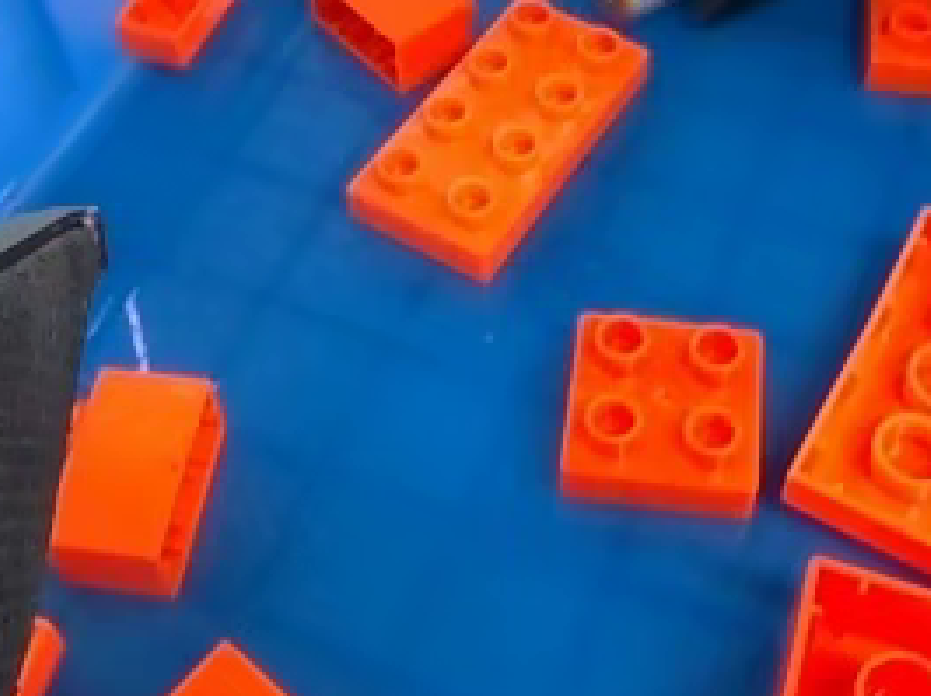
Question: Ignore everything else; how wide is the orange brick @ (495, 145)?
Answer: Approximately 2.8 centimetres

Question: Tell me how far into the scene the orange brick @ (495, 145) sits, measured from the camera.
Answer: Approximately 24.3 centimetres

